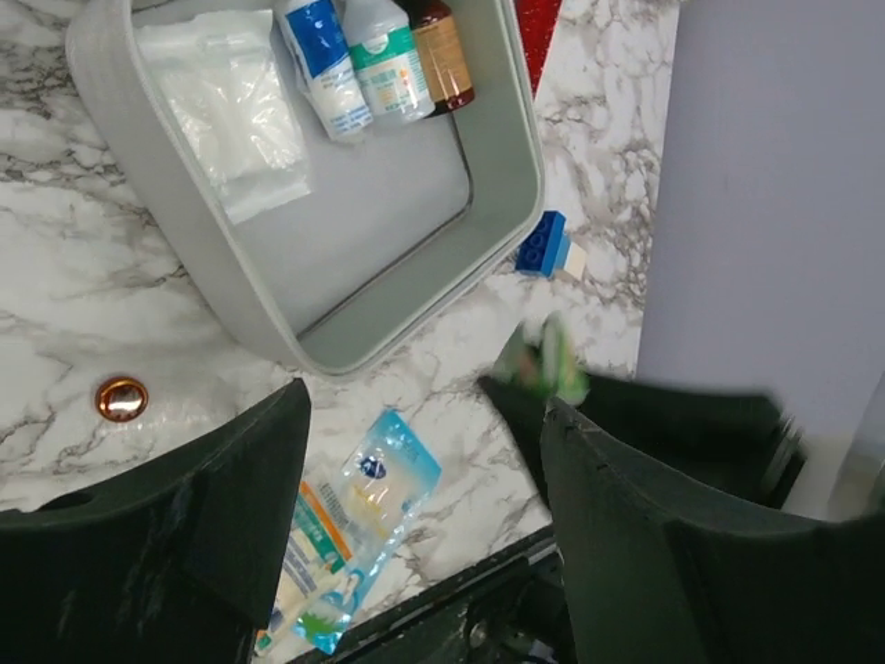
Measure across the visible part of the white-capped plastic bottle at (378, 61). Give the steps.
Real size ≈ 4.3 cm
Opposite edges: (354, 69), (416, 50)
Apparent size = √((416 − 354)² + (69 − 50)²) = 65 px
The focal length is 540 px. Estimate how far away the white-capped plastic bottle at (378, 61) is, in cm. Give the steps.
Distance = focal length × real size ÷ apparent size = 540 × 4.3 ÷ 65 = 35.7 cm
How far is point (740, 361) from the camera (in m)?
0.740
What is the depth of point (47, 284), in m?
0.273
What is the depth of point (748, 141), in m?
0.721
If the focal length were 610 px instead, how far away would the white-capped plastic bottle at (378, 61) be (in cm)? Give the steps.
Distance = focal length × real size ÷ apparent size = 610 × 4.3 ÷ 65 = 40.4 cm
